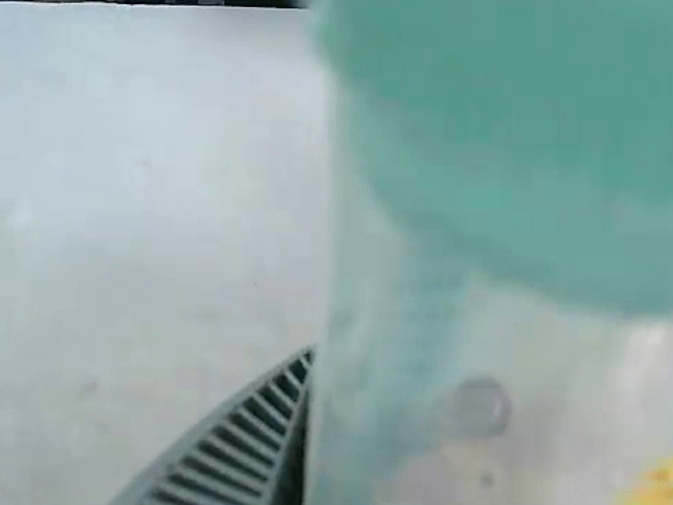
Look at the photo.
> which one is more distant point (31, 466) or point (112, 274)
Reply in plain English.
Point (112, 274) lies farther out.
> which one is more distant point (153, 404) or point (248, 218)
Reply in plain English.
Point (248, 218) lies farther out.
> which one is more distant point (3, 82) or point (32, 379)
Reply in plain English.
Point (3, 82) lies farther out.
